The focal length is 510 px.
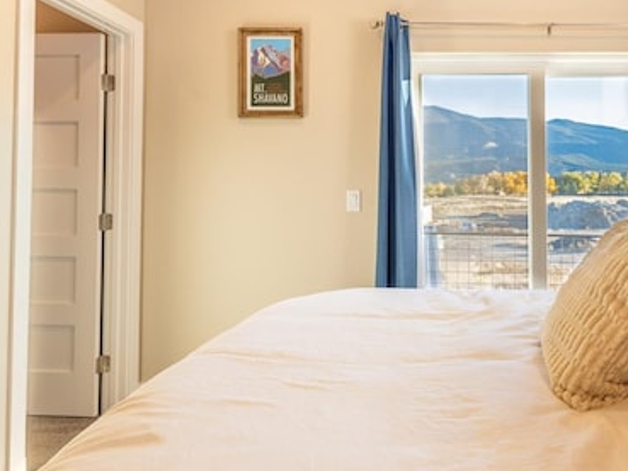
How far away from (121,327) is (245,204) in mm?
962

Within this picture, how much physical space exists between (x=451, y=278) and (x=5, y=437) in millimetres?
2293

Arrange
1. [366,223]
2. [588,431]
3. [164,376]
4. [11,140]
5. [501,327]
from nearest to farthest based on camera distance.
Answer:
[588,431], [164,376], [501,327], [11,140], [366,223]

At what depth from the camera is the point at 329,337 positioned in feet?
4.00

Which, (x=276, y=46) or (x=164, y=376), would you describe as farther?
(x=276, y=46)

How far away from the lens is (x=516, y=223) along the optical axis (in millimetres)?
2903

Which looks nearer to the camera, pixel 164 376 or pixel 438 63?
pixel 164 376

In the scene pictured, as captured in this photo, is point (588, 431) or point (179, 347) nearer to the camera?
point (588, 431)

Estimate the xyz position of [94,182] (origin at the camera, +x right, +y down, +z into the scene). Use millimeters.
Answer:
(-1186, -277, 2827)

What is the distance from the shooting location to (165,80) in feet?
9.78

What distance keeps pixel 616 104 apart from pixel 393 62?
134cm

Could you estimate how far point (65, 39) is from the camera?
2877 millimetres

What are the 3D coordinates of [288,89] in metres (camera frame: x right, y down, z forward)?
(-0.14, -0.80, 2.90)

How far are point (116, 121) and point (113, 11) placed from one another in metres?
0.54

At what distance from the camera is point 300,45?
291cm

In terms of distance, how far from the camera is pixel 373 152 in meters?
2.88

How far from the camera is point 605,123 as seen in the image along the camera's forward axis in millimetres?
2914

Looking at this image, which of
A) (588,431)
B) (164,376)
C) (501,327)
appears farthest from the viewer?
(501,327)

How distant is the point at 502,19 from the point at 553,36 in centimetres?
29

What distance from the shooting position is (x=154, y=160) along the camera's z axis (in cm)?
295

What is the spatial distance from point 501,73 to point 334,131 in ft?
3.33

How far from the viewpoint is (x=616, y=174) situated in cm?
288

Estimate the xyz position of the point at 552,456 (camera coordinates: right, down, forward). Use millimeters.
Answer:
(303, 281, 612)
